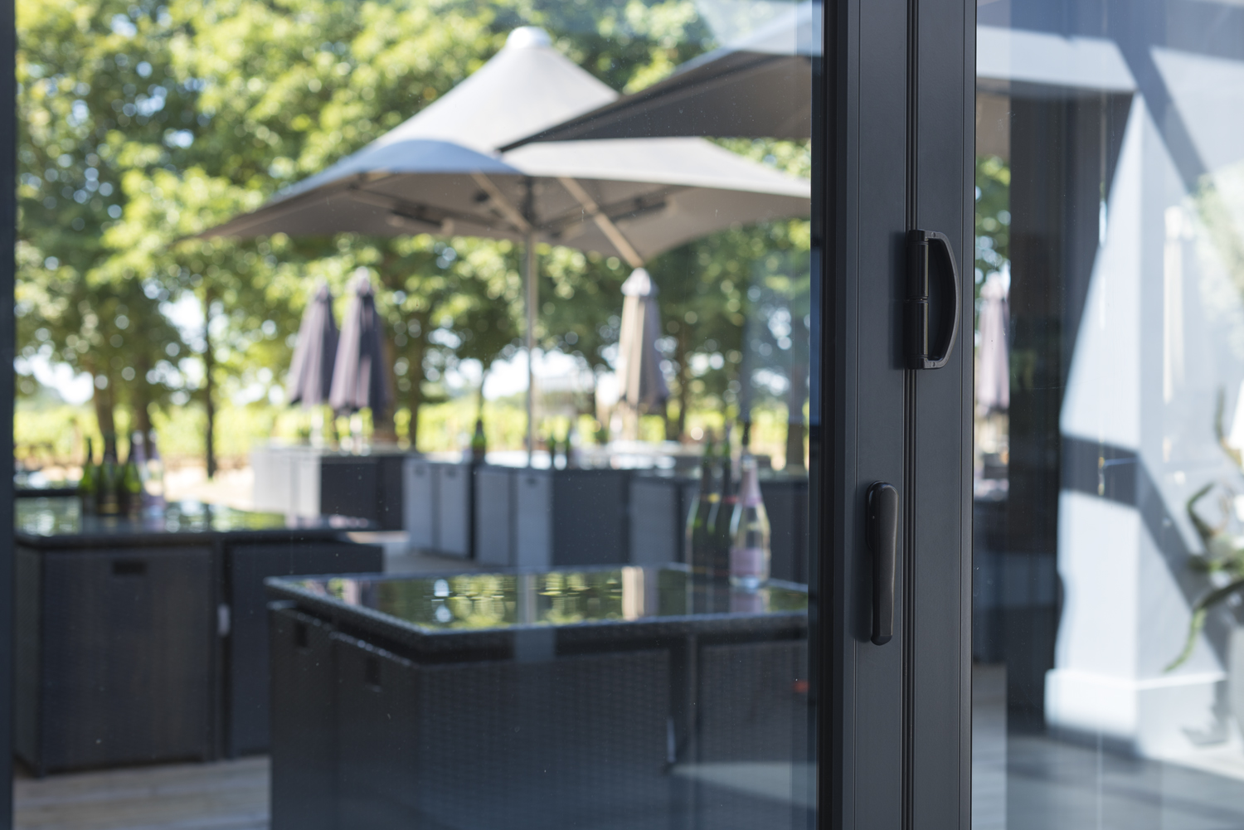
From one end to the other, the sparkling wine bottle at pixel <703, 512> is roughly 0.31 m.
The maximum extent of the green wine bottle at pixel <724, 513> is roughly 0.32 m.
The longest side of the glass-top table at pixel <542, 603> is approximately 0.98 m.
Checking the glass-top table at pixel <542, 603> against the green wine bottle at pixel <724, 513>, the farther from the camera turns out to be the green wine bottle.
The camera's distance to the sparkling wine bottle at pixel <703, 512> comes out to 3.91 m.
